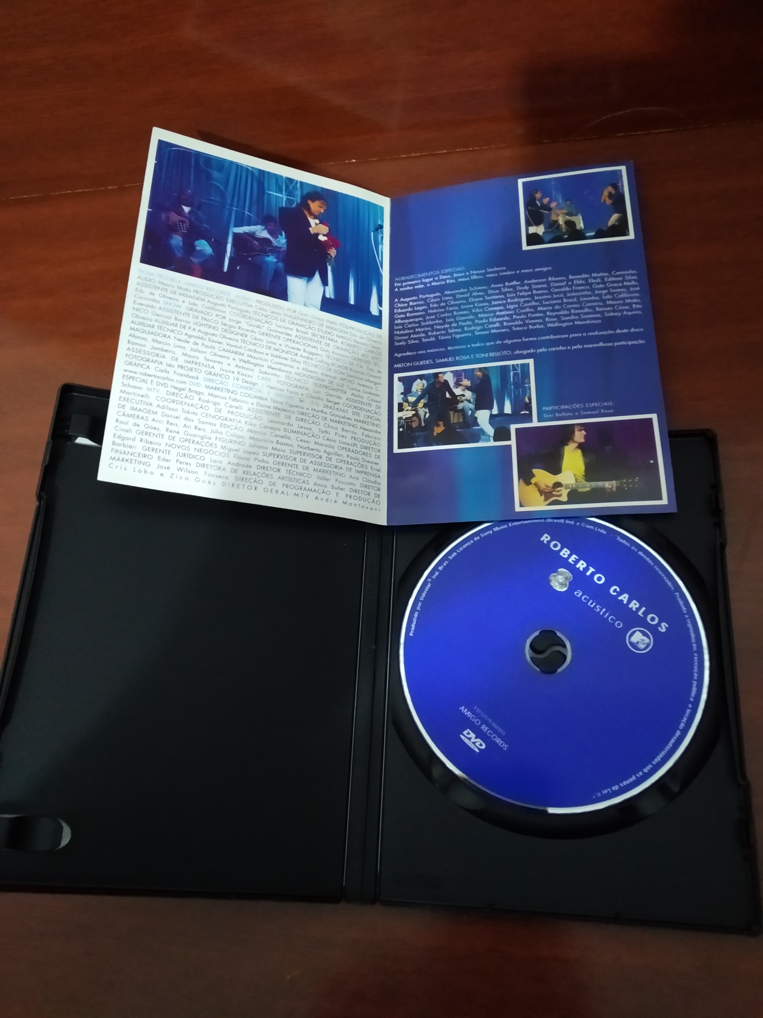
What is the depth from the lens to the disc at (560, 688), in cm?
30.5
